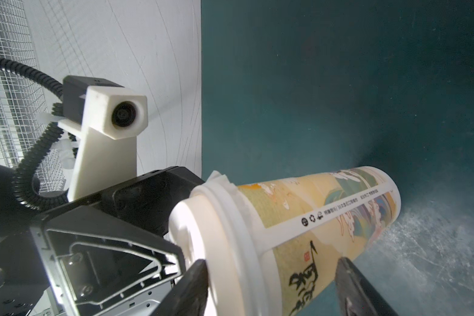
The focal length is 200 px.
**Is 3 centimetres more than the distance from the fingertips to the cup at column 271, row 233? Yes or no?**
yes

